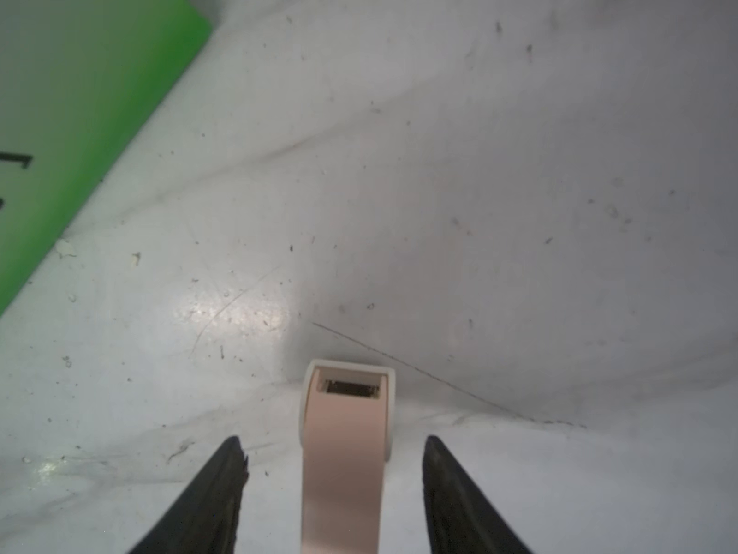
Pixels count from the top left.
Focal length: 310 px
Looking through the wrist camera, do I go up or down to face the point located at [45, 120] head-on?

Up, in the camera frame.

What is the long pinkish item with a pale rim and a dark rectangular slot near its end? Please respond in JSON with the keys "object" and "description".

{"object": "uncertain", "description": "a long pinkish bar-shaped item with a pale rim and a dark rectangular slot near its end"}

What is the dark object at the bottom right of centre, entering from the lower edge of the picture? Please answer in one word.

Finger

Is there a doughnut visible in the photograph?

No, there is no doughnut visible in the photograph.

